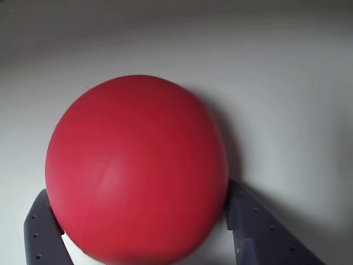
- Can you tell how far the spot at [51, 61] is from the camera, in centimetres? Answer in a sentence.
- Measured from the camera, the spot at [51, 61] is 16.0 cm away.
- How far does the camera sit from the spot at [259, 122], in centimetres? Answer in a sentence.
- The spot at [259, 122] has a depth from the camera of 14.7 cm.
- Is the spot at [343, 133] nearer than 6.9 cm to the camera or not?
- No
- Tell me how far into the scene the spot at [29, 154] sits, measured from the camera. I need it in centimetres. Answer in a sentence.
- The spot at [29, 154] has a depth from the camera of 13.8 cm.
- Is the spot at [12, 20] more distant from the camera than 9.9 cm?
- Yes
